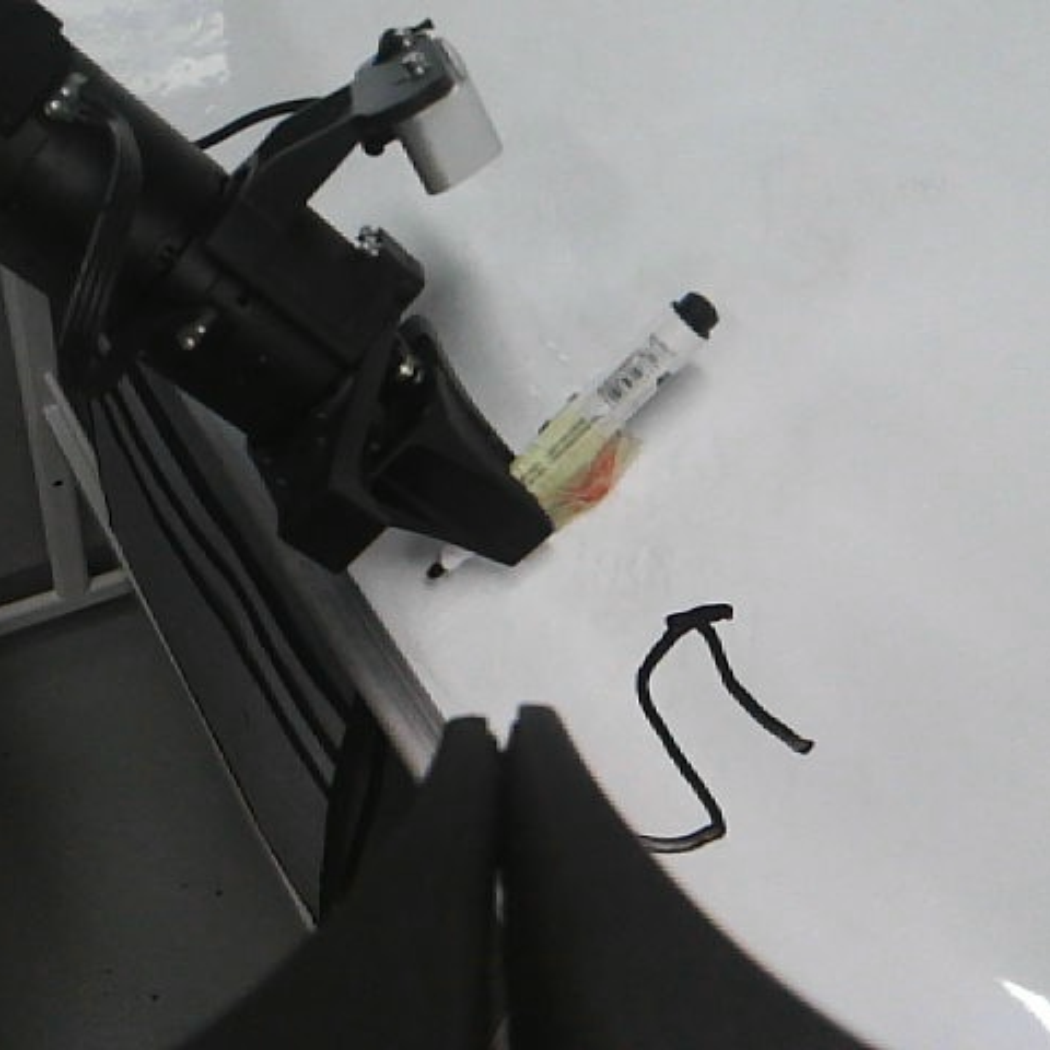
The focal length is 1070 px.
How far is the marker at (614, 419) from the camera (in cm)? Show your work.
True size ≈ 8.0 cm
Endpoints: (537, 497), (717, 318)
Size in the image = √((717 − 537)² + (497 − 318)²) = 254 px
Distance from the camera = focal length × true size / size in the image = 1070 × 8.0 / 254 = 33.7 cm
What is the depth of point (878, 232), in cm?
33.3
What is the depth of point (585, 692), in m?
0.339
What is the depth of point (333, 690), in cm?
52.8
